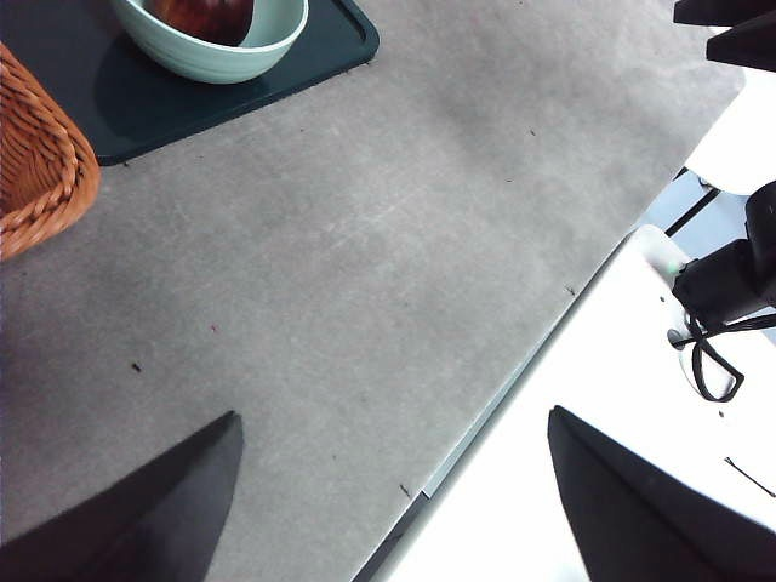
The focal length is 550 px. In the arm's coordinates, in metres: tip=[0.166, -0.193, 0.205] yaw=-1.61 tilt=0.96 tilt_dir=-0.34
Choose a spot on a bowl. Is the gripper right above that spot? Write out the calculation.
Bowl: pixel (229, 58)
Going straight down, the gripper lands at: (251, 534)
Offset right in the picture: about -0.058 m
Offset up in the picture: about 0.245 m
Picture right, in the arm's axes = (cos(yaw), sin(yaw)) = (cos(-1.61), sin(-1.61)) = (-0.039, -0.999)
Picture up, in the arm's axes = (-sin(yaw), cos(yaw)) = (0.999, -0.039)
Move = offset right * picture right + offset up * picture up = -0.058 * (-0.039, -0.999) + 0.245 * (0.999, -0.039) = (0.247, 0.048) m
Target = tip + move = (0.166, -0.193) + (0.247, 0.048) = (0.413, -0.145) m
Distance to move = sqrt(0.247^2 + 0.048^2) = 0.252 m
Lined up (within 0.02 m)? 0.252 >= 0.02, so no
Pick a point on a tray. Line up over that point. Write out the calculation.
Tray: pixel (159, 109)
Going straight down, the gripper lands at: (251, 534)
Offset right in the picture: about -0.092 m
Offset up in the picture: about 0.235 m
Picture right, in the arm's axes = (cos(yaw), sin(yaw)) = (cos(-1.61), sin(-1.61)) = (-0.039, -0.999)
Picture up, in the arm's axes = (-sin(yaw), cos(yaw)) = (0.999, -0.039)
Move = offset right * picture right + offset up * picture up = -0.092 * (-0.039, -0.999) + 0.235 * (0.999, -0.039) = (0.238, 0.083) m
Target = tip + move = (0.166, -0.193) + (0.238, 0.083) = (0.404, -0.110) m
Distance to move = sqrt(0.238^2 + 0.083^2) = 0.252 m
Lined up before the move (within 0.02 m)? 0.252 >= 0.02, so no
